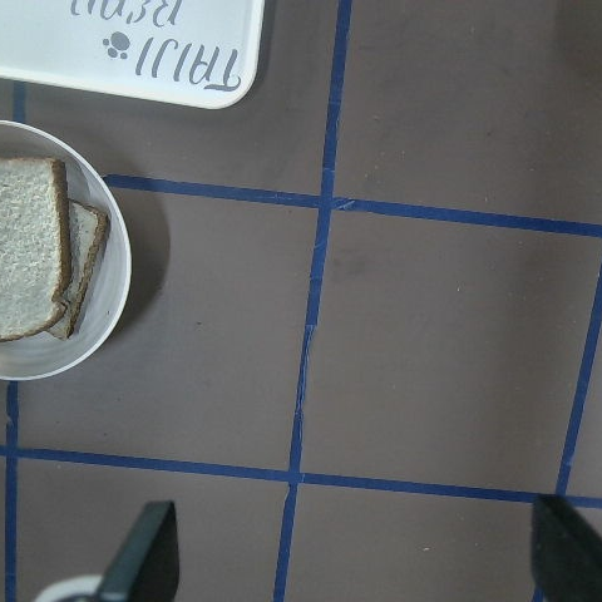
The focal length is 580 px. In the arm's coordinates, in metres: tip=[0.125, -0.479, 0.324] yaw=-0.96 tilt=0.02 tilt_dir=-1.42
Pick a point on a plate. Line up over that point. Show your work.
Plate: at (38, 356)
Going straight down, the gripper lands at: (316, 323)
Gap right in the picture: about -0.224 m
Gap up in the picture: about -0.019 m
Picture right, in the arm's axes = (cos(yaw), sin(yaw)) = (cos(-0.96), sin(-0.96)) = (0.574, -0.819)
Picture up, in the arm's axes = (-sin(yaw), cos(yaw)) = (0.819, 0.574)
Move = gap right * picture right + gap up * picture up = -0.224 * (0.574, -0.819) + (-0.019) * (0.819, 0.574) = (-0.144, 0.173) m
Goal = tip + move = (0.125, -0.479) + (-0.144, 0.173) = (-0.019, -0.306) m
Length of the move = sqrt((-0.144)^2 + 0.173^2) = 0.225 m
Lined up already (within 0.02 m)? 0.225 >= 0.02, so no
